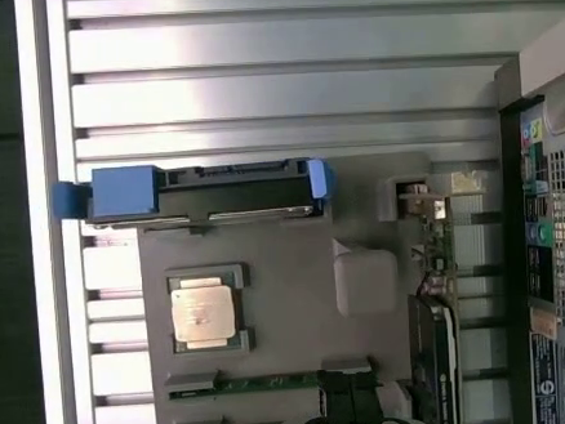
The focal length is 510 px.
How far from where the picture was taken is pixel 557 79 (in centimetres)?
27.6

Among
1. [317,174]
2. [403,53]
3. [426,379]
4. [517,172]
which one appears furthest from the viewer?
[403,53]

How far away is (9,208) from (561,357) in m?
1.275

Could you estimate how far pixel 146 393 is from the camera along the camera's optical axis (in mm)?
386

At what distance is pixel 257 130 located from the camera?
382 mm

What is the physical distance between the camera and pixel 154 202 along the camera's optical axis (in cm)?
22.3

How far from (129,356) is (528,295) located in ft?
0.974

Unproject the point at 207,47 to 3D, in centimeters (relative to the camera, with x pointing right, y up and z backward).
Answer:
(-5.5, 12.2, -38.5)

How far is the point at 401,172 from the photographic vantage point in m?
0.370

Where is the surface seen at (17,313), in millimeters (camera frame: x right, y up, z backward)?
(-637, -247, -1266)

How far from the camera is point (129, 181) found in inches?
8.80

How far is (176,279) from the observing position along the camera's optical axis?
0.366 meters

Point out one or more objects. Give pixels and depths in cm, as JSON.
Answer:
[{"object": "ram stick", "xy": [257, 383], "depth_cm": 36.5}]

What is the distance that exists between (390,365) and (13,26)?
130.3 cm

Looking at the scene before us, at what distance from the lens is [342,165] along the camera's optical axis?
37.2 cm

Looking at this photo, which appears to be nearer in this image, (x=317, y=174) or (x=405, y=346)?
(x=317, y=174)

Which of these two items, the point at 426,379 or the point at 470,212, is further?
the point at 470,212

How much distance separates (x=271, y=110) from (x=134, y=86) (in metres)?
0.102
